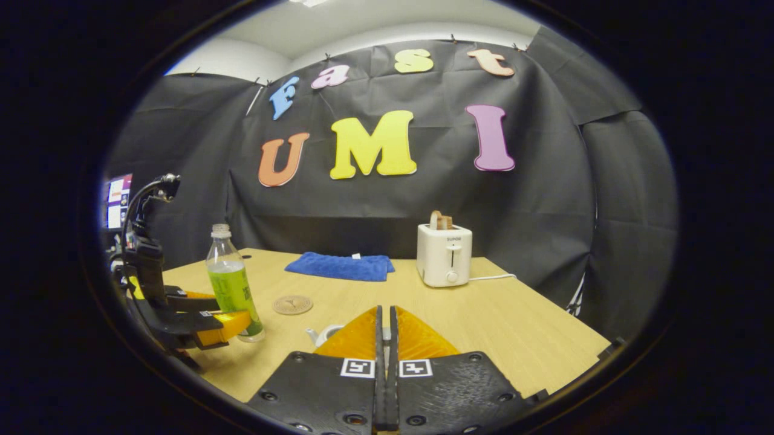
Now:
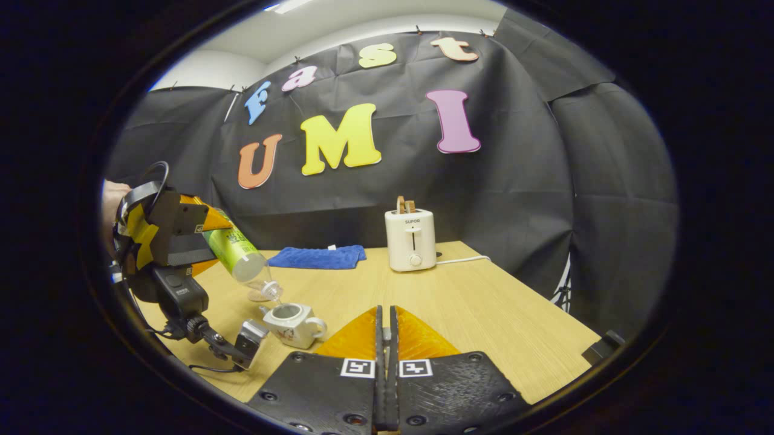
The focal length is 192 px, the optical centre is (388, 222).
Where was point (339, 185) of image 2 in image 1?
[369, 193]
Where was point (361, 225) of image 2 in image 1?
[390, 236]
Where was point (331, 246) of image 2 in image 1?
[356, 255]
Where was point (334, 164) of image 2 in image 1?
[365, 170]
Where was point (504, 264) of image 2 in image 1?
[527, 283]
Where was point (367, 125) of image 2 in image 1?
[403, 133]
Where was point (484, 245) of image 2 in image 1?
[508, 263]
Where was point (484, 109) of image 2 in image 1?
[518, 127]
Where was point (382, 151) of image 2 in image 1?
[418, 162]
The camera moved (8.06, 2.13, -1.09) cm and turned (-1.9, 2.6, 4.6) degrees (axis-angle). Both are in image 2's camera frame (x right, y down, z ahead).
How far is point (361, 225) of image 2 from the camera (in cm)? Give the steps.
Match in image 1: (390, 236)
Lens distortion: small
Without the rotation = (390, 236) rotated by (1.9, -2.6, -4.6) degrees = (382, 230)
Shift in x = 382 − 361 = 21 px
Pixels from centre = 382 − 388 = -6 px
Depth = (focal length × move right − pixels from centre × move ahead) ÷ shift = (192 × 8.06 − (-6) × (-1.09)) ÷ 21 = (1547.52 − 6.54) ÷ 21 = 1540.98 ÷ 21 = 73.4 cm
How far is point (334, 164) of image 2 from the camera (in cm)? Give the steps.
Match in image 1: (365, 170)
Lens distortion: too large to triangulate
Depth ≈ 72.9 cm
